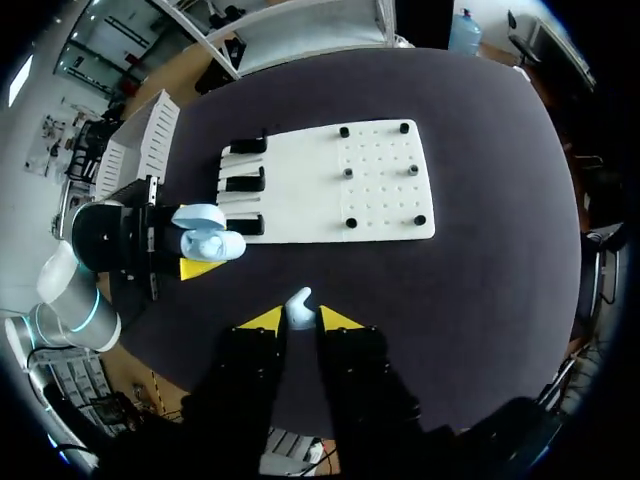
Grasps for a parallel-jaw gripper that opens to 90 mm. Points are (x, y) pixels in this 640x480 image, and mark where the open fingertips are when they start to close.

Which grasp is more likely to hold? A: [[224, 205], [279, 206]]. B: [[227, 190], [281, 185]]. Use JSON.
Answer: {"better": "B", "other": "misses"}

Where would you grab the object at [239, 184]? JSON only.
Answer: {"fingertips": [[251, 199], [253, 172]]}

